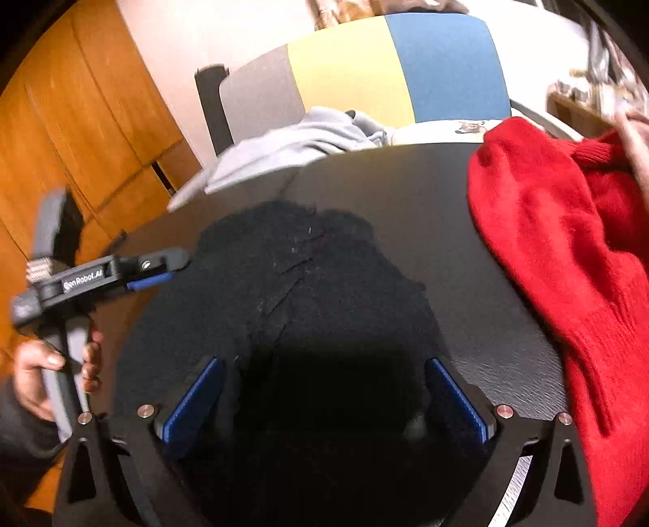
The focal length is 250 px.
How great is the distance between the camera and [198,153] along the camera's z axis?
1317 mm

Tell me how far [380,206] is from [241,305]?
0.18m

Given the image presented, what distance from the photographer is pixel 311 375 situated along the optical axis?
6.15 inches

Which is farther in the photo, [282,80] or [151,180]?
[151,180]

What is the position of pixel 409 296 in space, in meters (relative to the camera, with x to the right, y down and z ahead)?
(0.063, 0.010, 0.175)

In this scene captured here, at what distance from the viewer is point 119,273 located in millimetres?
166

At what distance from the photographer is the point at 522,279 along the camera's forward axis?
0.14 m

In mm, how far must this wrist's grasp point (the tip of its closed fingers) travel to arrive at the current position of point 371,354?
40

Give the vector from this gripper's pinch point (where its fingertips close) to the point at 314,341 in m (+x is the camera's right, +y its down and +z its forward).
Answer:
(-0.008, 0.005, 0.044)

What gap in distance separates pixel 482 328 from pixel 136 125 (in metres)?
1.61

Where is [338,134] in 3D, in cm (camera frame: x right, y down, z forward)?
(4.6, -45.8, 67.9)

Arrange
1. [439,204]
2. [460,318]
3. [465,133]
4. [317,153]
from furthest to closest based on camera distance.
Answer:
[317,153] > [465,133] > [439,204] > [460,318]

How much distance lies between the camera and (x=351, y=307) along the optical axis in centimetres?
18.4

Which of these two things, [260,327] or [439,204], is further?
[439,204]

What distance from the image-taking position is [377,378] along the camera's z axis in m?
0.14

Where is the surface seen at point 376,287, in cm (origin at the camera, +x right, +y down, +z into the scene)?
(4.0, 0.4, 19.0)

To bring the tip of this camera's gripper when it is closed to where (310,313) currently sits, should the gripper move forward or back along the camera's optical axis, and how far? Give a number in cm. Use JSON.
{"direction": "forward", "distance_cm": 6.1}

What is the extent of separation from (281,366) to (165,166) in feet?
4.85

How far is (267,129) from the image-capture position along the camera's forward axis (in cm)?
89.5

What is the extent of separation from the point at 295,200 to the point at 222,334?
0.22 m

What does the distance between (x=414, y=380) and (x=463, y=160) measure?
0.30 metres

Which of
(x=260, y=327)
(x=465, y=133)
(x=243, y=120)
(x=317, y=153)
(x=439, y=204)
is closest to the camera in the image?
(x=260, y=327)

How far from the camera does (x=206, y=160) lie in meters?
1.35

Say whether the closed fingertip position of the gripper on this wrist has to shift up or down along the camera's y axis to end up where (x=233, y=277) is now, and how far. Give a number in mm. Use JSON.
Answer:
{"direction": "up", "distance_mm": 42}

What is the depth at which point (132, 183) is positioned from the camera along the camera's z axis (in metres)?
0.93

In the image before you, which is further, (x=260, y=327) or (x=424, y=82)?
(x=424, y=82)

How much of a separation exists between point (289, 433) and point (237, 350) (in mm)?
79
